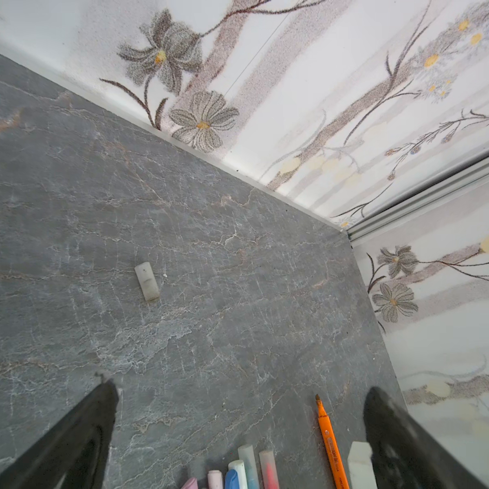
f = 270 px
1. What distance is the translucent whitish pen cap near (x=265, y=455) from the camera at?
~0.291 meters.
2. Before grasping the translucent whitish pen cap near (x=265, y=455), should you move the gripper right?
Yes.
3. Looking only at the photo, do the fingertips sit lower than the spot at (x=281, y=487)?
No.
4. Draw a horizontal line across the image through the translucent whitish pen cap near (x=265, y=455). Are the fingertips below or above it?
Above.
